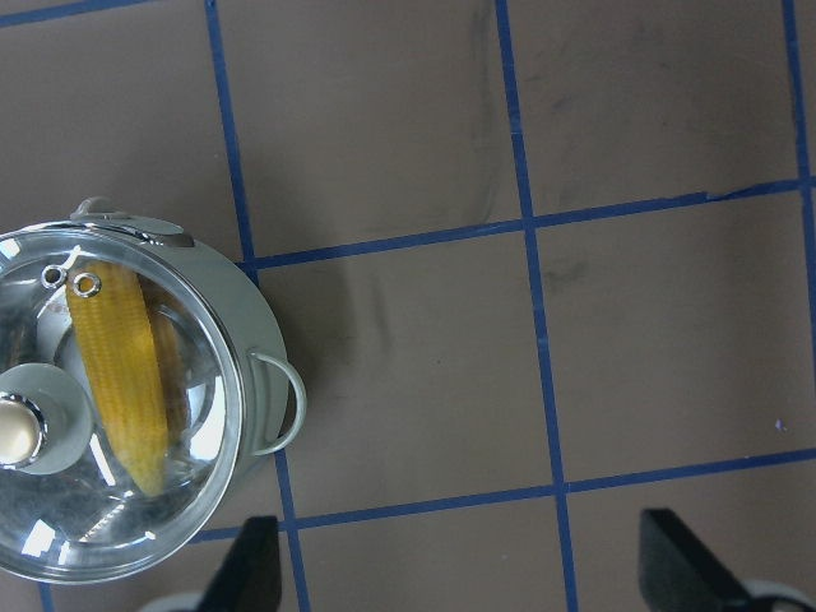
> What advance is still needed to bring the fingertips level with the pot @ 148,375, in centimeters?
Only counting the approach direction, the pot @ 148,375 is forward of the fingertip plane by 28.2 centimeters.
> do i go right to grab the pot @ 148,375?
no
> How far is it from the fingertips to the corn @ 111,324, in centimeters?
From the fingertips, the distance to the corn @ 111,324 comes to 35.6 centimeters.
